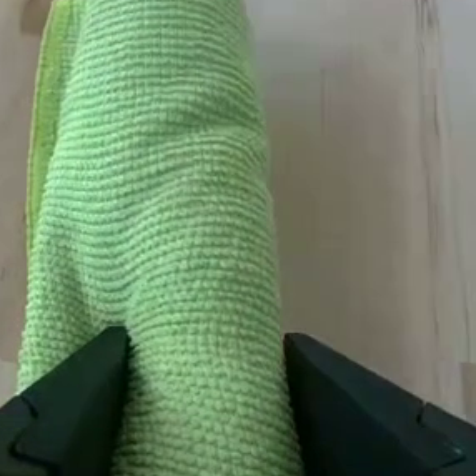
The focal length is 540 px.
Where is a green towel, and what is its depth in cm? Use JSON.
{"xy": [150, 242], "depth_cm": 10.5}
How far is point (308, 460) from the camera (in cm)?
9.1
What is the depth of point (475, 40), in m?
0.178
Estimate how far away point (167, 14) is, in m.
0.119
